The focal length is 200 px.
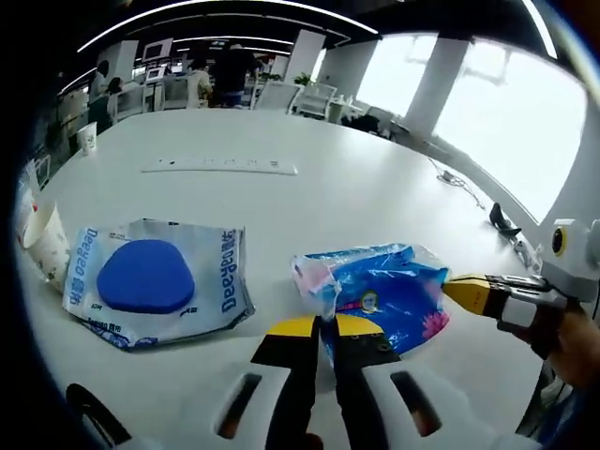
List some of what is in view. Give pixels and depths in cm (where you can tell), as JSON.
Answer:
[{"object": "long white strip", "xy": [220, 167], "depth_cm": 30.1}, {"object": "paper cup", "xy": [42, 246]}, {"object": "flat wipes packet", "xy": [155, 281], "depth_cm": 12.2}, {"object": "crumpled blue bag", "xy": [380, 292], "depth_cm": 14.4}, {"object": "white table", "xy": [328, 187], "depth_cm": 34.0}]

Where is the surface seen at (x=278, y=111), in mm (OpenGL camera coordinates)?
(-407, 1247, -1772)

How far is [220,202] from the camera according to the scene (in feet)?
0.778

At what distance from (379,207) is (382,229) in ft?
0.210

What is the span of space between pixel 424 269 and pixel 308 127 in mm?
663

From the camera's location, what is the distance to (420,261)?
177 millimetres

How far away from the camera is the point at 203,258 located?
0.526 ft

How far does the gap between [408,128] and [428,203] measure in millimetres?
2383

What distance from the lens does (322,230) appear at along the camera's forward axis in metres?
0.252

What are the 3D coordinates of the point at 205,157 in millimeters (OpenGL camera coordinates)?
(-214, 140, -315)

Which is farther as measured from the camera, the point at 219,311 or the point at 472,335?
the point at 472,335

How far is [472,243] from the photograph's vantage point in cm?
37.2

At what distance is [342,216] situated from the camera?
0.948ft

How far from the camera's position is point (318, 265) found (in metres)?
0.147

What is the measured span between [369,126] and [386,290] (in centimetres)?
246.4

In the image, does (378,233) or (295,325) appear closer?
(295,325)

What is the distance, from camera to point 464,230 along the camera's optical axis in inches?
16.13

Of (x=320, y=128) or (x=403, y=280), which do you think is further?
(x=320, y=128)
